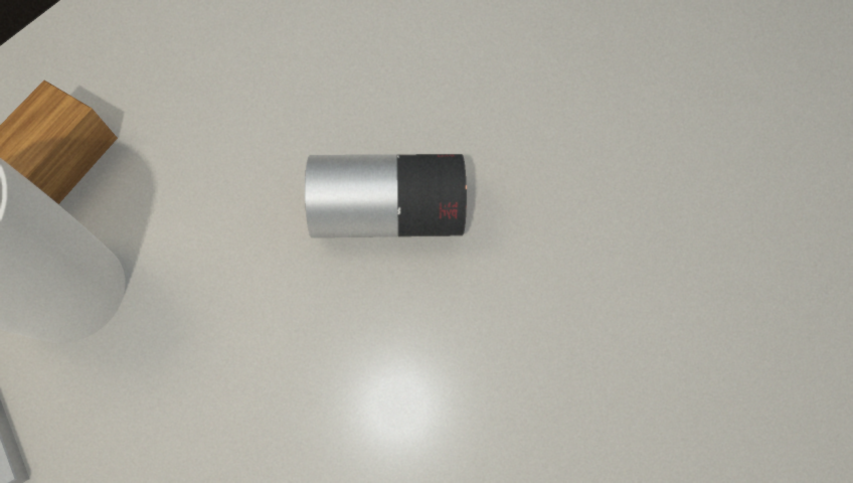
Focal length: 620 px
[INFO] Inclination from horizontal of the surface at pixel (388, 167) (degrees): 18
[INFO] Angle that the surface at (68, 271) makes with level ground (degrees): 88
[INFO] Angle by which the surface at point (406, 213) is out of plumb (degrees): 41
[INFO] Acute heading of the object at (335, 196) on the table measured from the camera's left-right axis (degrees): 2
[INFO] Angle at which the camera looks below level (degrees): 70
